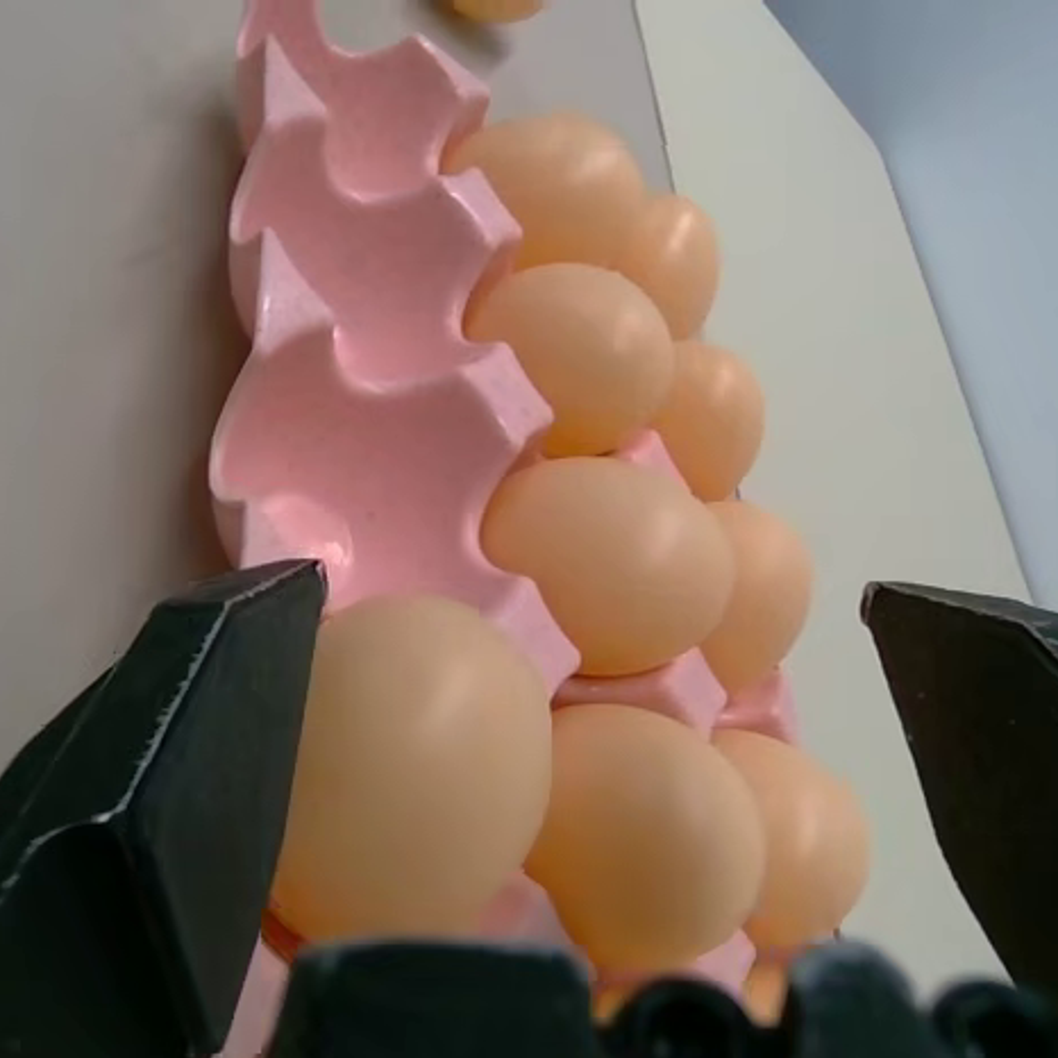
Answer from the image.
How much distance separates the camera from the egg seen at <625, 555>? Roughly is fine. 14 cm.
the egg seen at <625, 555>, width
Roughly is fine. 4 cm.
